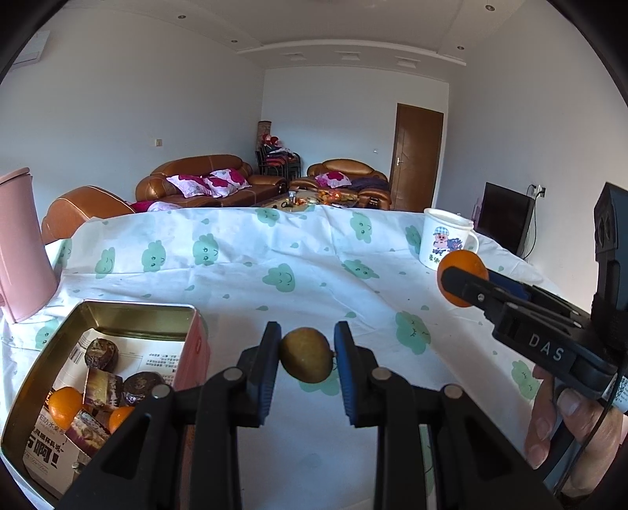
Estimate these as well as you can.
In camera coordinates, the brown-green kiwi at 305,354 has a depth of 10.2 cm.
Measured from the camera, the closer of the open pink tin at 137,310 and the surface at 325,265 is the open pink tin at 137,310.
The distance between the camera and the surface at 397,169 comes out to 386.1 cm.
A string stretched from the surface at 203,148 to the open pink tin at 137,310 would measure 355.1 cm.
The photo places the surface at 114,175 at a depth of 173.2 cm.
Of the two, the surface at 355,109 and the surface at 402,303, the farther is the surface at 355,109.
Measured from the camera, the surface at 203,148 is 294.2 cm away.
